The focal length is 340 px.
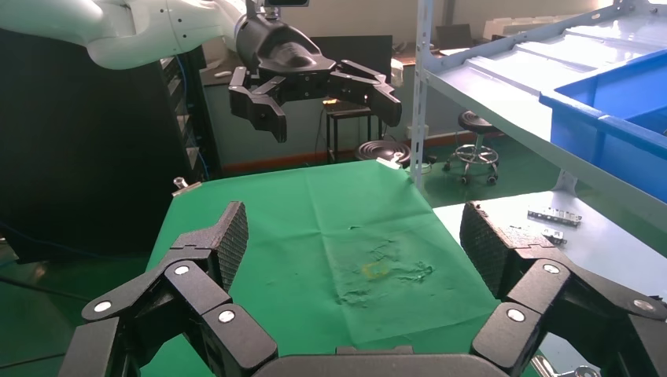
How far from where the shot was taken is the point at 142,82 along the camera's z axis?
1.423 meters

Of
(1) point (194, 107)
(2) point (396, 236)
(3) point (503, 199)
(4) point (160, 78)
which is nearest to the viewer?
(2) point (396, 236)

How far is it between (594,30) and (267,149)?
2.039 meters

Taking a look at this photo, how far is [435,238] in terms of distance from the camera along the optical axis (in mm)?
665

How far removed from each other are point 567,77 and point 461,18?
2.085 meters

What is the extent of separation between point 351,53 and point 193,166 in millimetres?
1060

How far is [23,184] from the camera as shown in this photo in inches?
61.76

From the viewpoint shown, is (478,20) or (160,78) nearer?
(160,78)

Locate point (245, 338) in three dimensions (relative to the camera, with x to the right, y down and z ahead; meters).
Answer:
(-0.020, 0.033, 0.077)

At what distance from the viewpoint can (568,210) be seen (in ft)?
2.755

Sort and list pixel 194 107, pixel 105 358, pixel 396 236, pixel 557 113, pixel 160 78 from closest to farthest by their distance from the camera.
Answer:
1. pixel 105 358
2. pixel 557 113
3. pixel 396 236
4. pixel 160 78
5. pixel 194 107

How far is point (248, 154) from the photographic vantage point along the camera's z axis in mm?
2420

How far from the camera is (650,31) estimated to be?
1.922 ft

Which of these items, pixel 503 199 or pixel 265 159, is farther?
pixel 265 159

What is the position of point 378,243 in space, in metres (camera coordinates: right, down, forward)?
(0.083, 0.098, 0.663)

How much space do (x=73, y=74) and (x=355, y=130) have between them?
1.603m

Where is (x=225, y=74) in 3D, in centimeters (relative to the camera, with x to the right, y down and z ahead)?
(-71.7, -76.9, 222.0)

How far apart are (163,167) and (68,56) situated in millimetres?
562

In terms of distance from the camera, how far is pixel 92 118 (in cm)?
146.6

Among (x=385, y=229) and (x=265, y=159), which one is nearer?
(x=385, y=229)

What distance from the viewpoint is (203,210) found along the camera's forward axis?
772 millimetres

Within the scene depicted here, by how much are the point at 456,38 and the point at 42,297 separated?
272.9 centimetres

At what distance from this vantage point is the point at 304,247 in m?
0.659
